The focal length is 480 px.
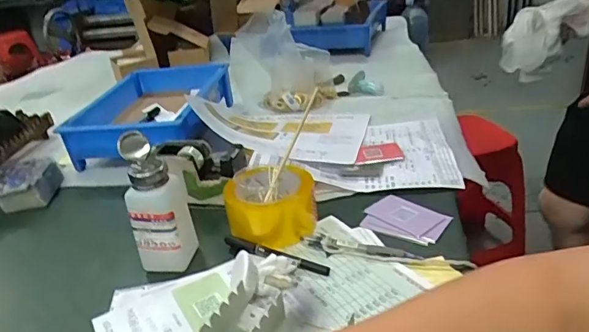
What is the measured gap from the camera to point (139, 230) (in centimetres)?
51.7

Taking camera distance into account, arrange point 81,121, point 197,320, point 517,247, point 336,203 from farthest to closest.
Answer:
1. point 517,247
2. point 81,121
3. point 336,203
4. point 197,320

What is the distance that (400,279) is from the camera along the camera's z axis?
0.49 m

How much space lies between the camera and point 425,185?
628 millimetres

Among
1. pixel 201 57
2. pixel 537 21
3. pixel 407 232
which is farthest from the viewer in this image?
pixel 201 57

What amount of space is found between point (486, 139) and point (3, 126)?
106.4 centimetres

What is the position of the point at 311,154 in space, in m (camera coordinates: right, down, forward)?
(0.026, -0.018, 0.722)

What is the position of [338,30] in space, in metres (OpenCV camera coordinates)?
(0.094, -0.290, 1.028)

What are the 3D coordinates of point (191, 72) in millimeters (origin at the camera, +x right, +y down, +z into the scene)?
(-193, -176, 905)

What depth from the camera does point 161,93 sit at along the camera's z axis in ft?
3.17

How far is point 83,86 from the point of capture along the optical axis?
1127 millimetres

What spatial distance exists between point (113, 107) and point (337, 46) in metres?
0.52

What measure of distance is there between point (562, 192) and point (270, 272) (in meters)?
0.78

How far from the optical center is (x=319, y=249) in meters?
0.54

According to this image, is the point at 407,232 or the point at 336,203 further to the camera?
the point at 336,203

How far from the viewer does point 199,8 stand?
122.3 centimetres

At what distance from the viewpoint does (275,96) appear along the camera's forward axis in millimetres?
905

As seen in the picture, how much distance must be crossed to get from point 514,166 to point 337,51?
59.6 centimetres

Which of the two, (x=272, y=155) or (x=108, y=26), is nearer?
(x=272, y=155)

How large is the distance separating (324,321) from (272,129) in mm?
428

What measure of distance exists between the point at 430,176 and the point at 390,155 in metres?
0.08

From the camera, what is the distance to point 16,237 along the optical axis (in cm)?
65.0

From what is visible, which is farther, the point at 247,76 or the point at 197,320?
the point at 247,76
